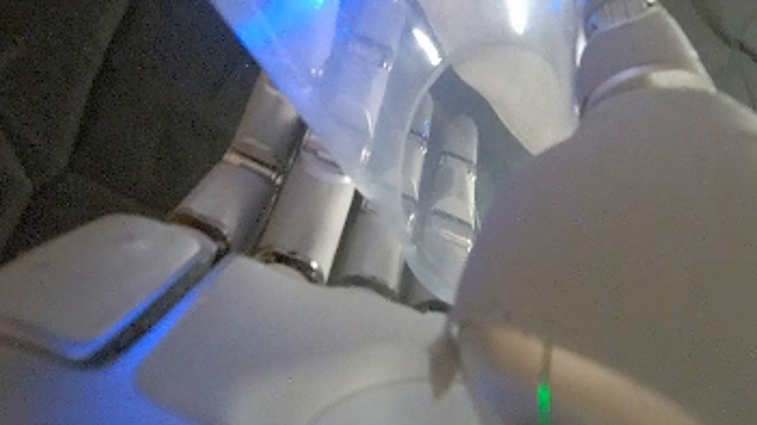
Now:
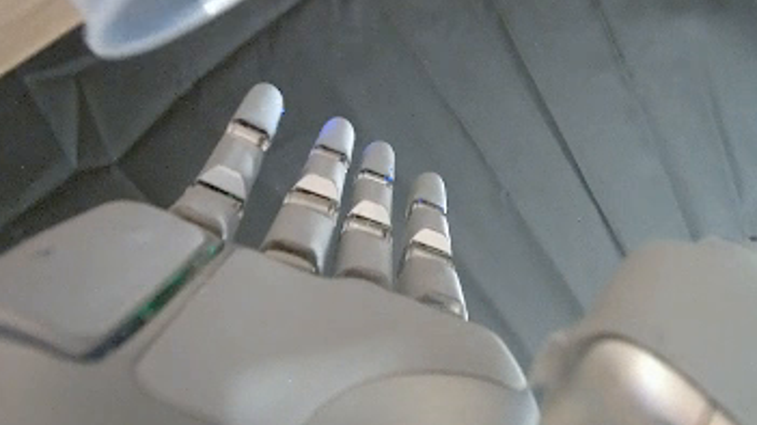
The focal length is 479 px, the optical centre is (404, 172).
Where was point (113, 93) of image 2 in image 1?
[30, 102]
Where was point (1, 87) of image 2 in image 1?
out of view
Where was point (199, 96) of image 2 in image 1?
[114, 69]
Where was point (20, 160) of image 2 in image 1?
out of view
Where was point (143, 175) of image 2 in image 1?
[97, 171]
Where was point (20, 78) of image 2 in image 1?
out of view
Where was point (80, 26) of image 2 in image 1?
out of view
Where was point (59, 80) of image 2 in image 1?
out of view
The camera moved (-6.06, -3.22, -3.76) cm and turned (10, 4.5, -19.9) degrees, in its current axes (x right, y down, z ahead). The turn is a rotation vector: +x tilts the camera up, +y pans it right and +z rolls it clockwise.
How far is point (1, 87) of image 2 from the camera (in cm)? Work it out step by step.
Same point in image 1: out of view, so can't triangulate
Depth ≈ 40.8 cm
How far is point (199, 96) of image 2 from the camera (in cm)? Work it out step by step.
Same point in image 1: (114, 69)
Lens distortion: small, but non-square pixels can throw off triangulation
Depth ≈ 44.9 cm
